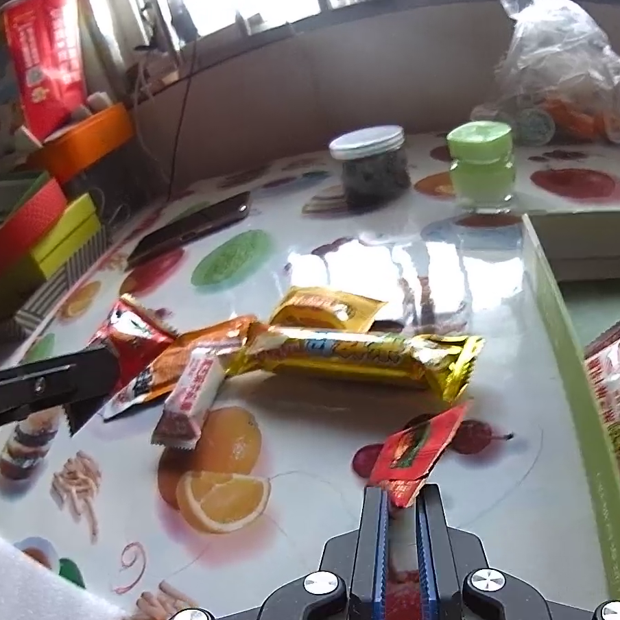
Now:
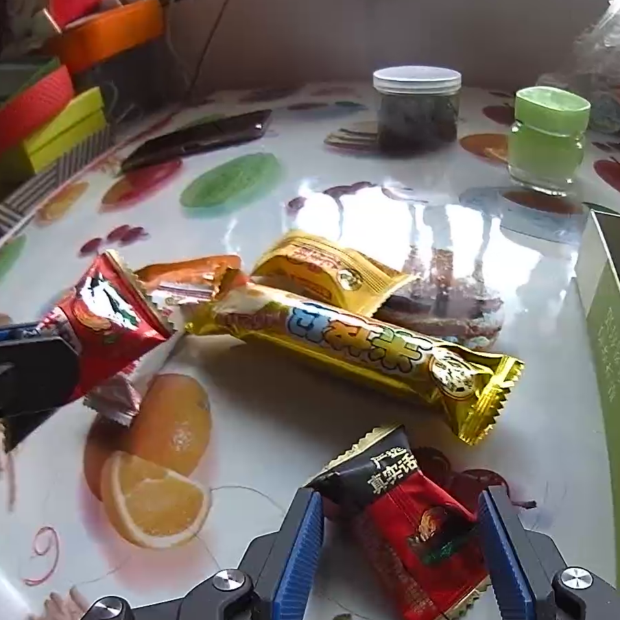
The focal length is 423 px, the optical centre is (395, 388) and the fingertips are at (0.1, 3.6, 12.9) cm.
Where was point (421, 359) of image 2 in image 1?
[405, 350]
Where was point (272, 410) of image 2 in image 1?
[305, 414]
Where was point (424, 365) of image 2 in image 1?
[408, 354]
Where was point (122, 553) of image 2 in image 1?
[202, 543]
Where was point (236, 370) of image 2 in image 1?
[271, 395]
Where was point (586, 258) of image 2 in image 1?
[529, 254]
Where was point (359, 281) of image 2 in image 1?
[352, 311]
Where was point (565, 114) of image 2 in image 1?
[490, 142]
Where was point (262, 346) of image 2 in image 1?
[288, 371]
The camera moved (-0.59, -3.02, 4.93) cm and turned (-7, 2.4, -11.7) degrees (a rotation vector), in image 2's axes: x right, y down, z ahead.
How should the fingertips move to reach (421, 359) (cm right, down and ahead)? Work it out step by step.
Same point in image 1: (405, 350)
Lens distortion: small
With the camera's turn undone = (405, 350) rotated by (7, -2.4, 11.7) degrees = (400, 299)
Disparity in y = 299 - 359 = -60 px
Pixels from centre = 299 - 388 = -89 px
Depth = (focal length × move down - pixels from centre × move ahead) / disparity = (423 × (-3.02) - (-89) × 4.93) / (-60) = (-1277.46 - (-438.77)) / (-60) = -838.69 / (-60) = 14.0 cm
Right of the camera = (x - centre x) × depth / focal length = (421 - 395) × 14.0 / 423 = 0.9 cm
Down from the camera = (y - centre y) × depth / focal length = (359 - 388) × 14.0 / 423 = -1.0 cm
Offset = (right, down, depth) - fingertips = (0.9, -1.0, 14.0) - (0.1, 3.6, 12.9) = (0.8, -4.6, 1.1) cm
If I closed now, would that point be between the fingertips? no
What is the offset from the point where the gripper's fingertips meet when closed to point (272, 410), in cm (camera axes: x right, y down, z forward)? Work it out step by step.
Same point in image 1: (305, 414)
Lens distortion: small
With the camera's turn undone = (305, 414) rotated by (7, -2.4, 11.7) degrees = (288, 342)
Disparity in y = 342 - 410 = -68 px
Pixels from centre = 342 - 388 = -46 px
Depth = (focal length × move down - pixels from centre × move ahead) / disparity = (423 × (-3.02) - (-46) × 4.93) / (-68) = (-1277.46 - (-226.78)) / (-68) = -1050.68 / (-68) = 15.5 cm
Right of the camera = (x - centre x) × depth / focal length = (272 - 395) × 15.5 / 423 = -4.5 cm
Down from the camera = (y - centre y) × depth / focal length = (410 - 388) × 15.5 / 423 = 0.8 cm
Offset = (right, down, depth) - fingertips = (-4.5, 0.8, 15.5) - (0.1, 3.6, 12.9) = (-4.6, -2.8, 2.6) cm
If I closed now, would that point be between the fingertips? no
